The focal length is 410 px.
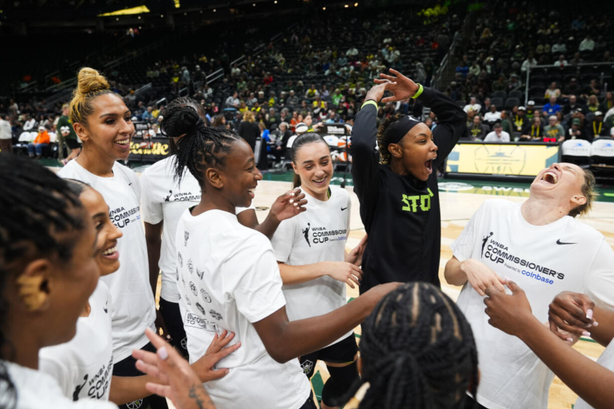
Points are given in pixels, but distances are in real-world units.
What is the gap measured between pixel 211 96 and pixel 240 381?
20976mm

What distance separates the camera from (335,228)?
7.47ft

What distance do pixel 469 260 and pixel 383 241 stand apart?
0.47m

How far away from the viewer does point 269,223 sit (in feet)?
6.53

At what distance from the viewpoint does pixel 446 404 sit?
0.80m

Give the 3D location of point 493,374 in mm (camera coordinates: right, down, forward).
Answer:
(749, 683, 1659)

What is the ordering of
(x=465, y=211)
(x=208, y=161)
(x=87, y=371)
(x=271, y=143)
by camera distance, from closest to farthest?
(x=87, y=371) → (x=208, y=161) → (x=465, y=211) → (x=271, y=143)

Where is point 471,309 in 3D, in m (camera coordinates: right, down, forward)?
(0.71, 0.45, 1.79)

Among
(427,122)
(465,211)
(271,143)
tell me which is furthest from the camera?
(271,143)

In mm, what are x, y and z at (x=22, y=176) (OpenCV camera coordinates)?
(-524, -52, 761)

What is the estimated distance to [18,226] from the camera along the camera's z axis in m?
0.70

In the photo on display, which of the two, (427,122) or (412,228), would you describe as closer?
(412,228)

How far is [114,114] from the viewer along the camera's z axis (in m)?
2.10

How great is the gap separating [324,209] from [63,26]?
34.9 m

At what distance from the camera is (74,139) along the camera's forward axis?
1126 centimetres

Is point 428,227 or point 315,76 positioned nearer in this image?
point 428,227

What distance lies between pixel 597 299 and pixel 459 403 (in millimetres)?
1076

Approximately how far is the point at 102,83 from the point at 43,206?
64.7 inches

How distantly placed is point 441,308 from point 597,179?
31.0ft

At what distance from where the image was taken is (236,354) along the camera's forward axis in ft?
4.54

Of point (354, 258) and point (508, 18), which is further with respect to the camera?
point (508, 18)

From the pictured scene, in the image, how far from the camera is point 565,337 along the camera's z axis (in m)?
1.43

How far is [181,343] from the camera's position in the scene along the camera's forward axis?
2.27m
